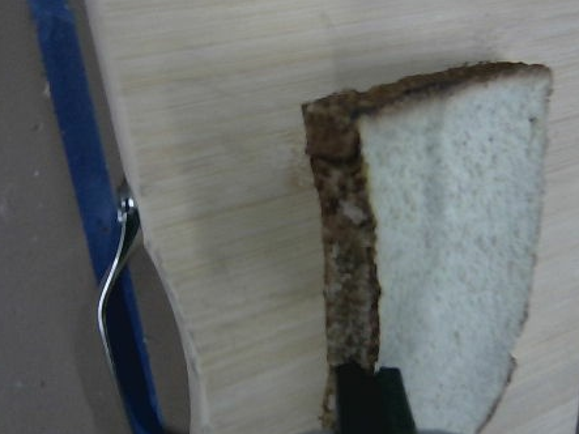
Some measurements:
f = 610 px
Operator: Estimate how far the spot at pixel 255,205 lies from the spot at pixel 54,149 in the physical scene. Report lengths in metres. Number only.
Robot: 0.058
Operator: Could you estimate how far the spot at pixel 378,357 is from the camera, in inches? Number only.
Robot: 6.3
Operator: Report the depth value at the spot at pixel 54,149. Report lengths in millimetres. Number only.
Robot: 171
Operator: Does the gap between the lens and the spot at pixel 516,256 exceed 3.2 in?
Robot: Yes
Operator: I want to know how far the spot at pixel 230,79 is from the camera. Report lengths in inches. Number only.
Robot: 6.7
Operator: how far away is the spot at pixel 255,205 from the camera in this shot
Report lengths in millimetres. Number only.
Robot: 183
